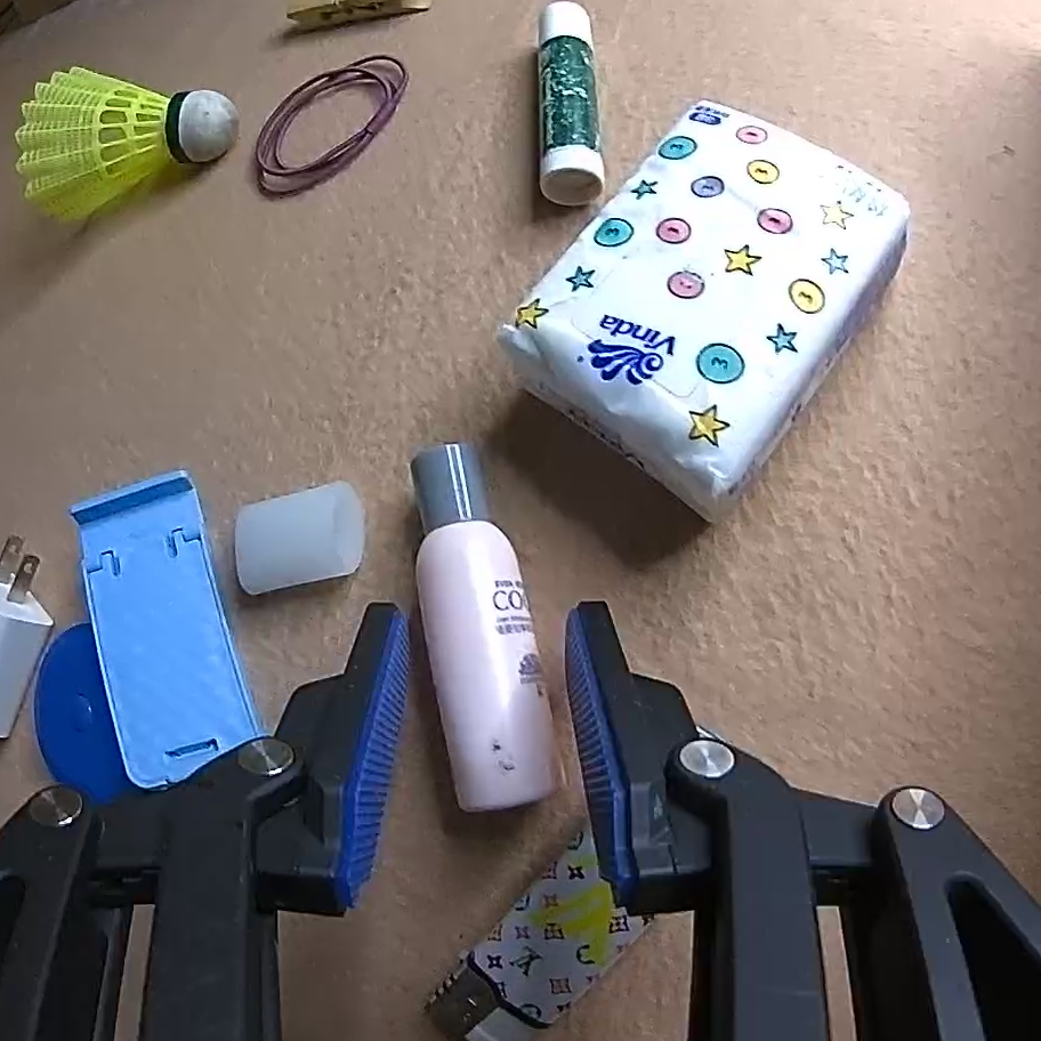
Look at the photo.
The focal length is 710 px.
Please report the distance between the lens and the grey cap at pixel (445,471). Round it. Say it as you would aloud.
six inches
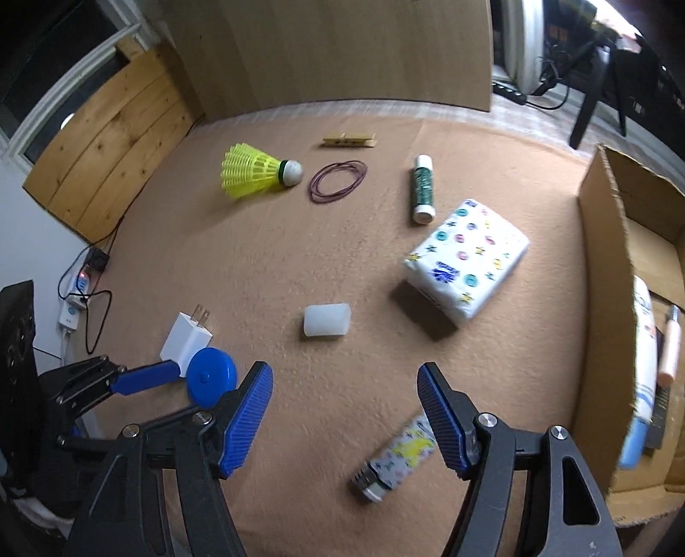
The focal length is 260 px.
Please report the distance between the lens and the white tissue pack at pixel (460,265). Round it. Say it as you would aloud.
six inches
